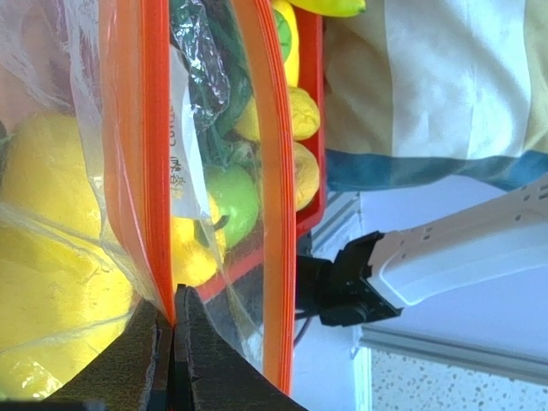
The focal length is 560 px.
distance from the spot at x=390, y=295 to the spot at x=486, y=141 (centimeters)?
22.1 cm
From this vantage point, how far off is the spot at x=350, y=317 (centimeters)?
59.9 cm
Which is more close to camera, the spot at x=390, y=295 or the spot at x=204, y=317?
the spot at x=204, y=317
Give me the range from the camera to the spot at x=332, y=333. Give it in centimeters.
86.6 cm
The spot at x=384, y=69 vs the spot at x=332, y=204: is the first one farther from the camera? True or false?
false
